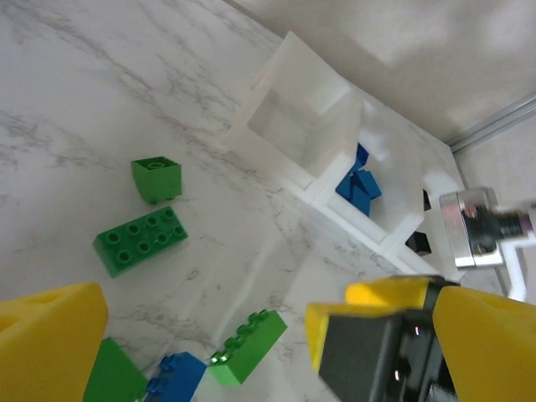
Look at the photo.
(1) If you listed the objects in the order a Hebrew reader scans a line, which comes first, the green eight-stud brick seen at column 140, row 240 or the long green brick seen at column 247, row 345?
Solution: the long green brick
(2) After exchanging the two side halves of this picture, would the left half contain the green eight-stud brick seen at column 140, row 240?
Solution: no
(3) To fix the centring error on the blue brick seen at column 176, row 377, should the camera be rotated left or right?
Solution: left
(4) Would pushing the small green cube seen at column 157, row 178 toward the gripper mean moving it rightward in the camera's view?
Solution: yes
